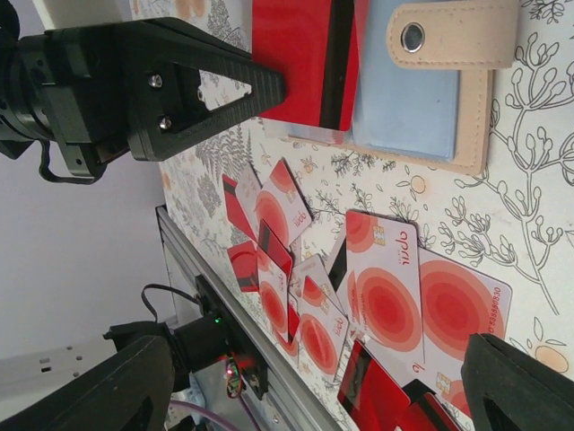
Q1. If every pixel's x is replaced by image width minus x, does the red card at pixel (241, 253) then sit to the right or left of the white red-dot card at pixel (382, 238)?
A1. Right

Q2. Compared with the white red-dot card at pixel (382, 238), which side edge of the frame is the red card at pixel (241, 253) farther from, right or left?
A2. Right

